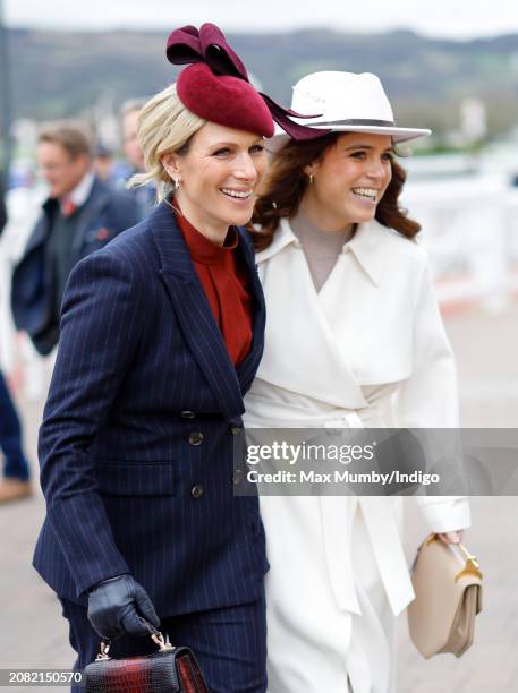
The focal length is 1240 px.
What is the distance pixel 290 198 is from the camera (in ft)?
10.2

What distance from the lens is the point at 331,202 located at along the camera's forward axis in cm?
301

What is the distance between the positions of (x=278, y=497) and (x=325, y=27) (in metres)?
19.6

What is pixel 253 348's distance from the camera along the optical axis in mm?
2662

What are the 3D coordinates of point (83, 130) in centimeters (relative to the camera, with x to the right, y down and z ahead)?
(-86, -106, 606)

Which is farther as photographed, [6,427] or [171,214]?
[6,427]

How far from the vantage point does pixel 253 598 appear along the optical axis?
8.66ft

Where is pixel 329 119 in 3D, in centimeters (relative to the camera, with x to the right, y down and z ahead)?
(17, -54, 293)

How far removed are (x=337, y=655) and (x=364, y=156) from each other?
1.18m

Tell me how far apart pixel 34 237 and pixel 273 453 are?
3053 mm

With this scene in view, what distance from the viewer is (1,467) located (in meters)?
7.25

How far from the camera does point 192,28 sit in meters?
2.56

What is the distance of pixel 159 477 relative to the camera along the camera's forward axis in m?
2.51

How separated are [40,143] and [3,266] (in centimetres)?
394

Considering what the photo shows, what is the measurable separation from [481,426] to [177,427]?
527 cm

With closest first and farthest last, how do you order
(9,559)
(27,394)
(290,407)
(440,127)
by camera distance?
(290,407), (9,559), (27,394), (440,127)

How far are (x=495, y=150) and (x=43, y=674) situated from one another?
31546 mm

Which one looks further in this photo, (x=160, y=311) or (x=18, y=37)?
(x=18, y=37)

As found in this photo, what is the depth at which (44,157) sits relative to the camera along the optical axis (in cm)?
586

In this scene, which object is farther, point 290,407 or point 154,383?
point 290,407

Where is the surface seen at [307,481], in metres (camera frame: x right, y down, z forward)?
(0.12, 0.33, 2.98)

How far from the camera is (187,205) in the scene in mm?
2607

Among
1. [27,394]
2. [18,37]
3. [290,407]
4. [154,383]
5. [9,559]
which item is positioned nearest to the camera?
[154,383]
